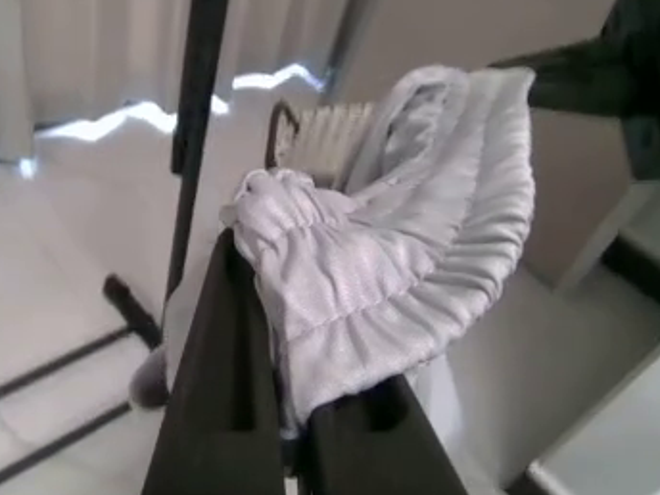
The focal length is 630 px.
How far does the camera sit from the point at column 612, row 164, in cm? Round it.
Answer: It's 144cm away.
Tell me the distance from the camera to the point at column 0, row 488. Give it in cm. Round it.
Answer: Looks like 90cm.
What's the depth of the point at column 133, row 236 in this frame, in cm? Round it.
Answer: About 137cm from the camera.
How much farther away does the point at column 543, row 357 sit than the point at column 81, row 327, in cm? Round it.
Answer: Approximately 29cm.
Depth reading at the point at column 242, row 64, in cm? Round it.
Answer: It's roughly 185cm from the lens.
